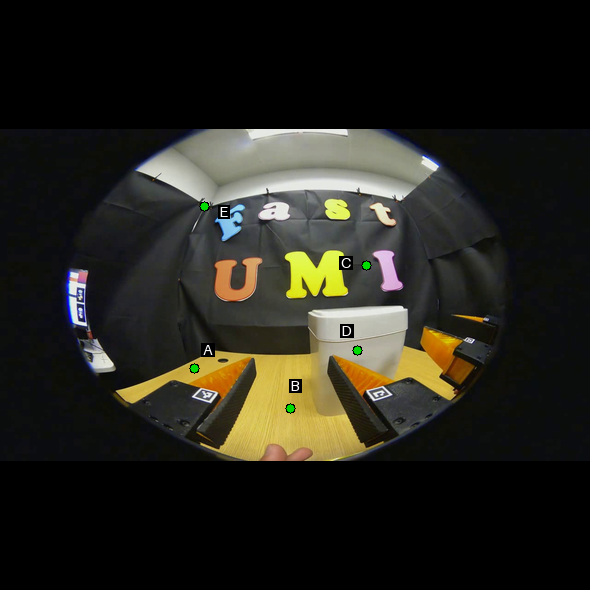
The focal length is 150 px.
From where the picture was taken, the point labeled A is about 43 cm away.
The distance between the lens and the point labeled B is 27 cm.
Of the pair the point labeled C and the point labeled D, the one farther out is the point labeled C.
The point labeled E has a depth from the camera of 82 cm.
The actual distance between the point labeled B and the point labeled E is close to 149 cm.
